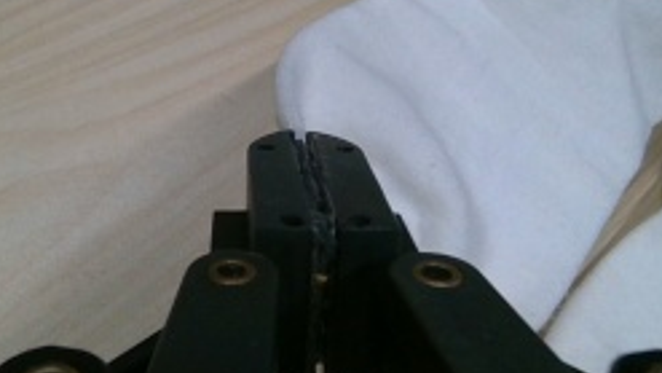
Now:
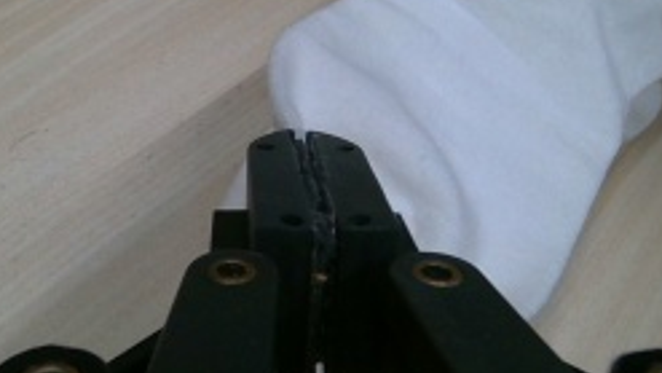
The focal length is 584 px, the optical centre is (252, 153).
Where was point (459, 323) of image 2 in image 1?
on the gripper
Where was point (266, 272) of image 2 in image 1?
on the gripper
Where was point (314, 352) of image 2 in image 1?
on the gripper
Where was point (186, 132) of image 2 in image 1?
hidden
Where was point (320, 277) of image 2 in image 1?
on the gripper
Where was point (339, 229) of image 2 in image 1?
on the gripper
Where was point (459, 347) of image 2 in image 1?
on the gripper
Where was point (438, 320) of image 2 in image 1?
on the gripper
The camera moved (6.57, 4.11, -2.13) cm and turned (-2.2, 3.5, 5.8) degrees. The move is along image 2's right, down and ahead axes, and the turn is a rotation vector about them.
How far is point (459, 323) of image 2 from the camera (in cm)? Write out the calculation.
In image 1: it moves with the camera, so can't triangulate
Depth by eye ~ 6.1 cm
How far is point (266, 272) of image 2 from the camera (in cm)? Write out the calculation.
In image 1: it moves with the camera, so can't triangulate
Depth by eye ~ 6.8 cm
